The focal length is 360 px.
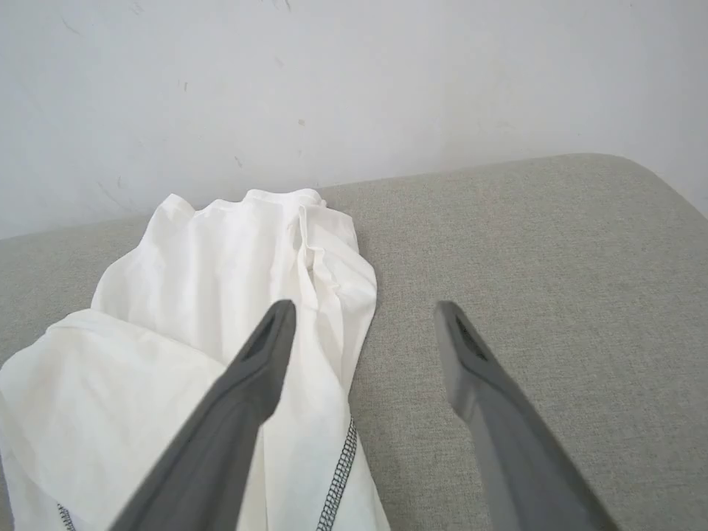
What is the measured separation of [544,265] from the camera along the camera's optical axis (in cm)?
31.0

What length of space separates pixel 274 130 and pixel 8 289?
408 millimetres

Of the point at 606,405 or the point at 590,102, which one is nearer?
the point at 606,405

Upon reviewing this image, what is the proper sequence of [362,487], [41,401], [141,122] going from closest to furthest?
[362,487], [41,401], [141,122]

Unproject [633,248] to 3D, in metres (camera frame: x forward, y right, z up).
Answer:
(0.313, 0.251, 0.015)

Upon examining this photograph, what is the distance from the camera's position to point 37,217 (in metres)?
0.705

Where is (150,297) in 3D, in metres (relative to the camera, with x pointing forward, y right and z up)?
(0.336, -0.185, -0.029)

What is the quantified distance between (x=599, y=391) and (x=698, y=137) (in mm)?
612

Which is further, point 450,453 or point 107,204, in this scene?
point 107,204

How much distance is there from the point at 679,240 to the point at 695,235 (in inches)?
0.89

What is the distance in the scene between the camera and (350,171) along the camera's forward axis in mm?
622

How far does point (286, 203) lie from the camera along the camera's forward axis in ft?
1.350

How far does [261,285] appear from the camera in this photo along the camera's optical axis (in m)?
0.318

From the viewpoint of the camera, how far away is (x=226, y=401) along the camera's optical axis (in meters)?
0.074

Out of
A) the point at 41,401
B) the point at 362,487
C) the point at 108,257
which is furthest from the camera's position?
the point at 108,257

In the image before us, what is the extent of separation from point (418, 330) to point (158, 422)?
0.628 ft

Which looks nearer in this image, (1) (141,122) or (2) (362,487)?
(2) (362,487)

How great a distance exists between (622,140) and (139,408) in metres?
0.737

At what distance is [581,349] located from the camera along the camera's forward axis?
249mm

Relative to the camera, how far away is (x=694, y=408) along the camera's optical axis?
21.2 cm

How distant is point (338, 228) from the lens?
339 mm

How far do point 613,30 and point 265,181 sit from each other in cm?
56.5

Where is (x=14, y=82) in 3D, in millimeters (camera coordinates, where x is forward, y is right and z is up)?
(532, -507, 273)
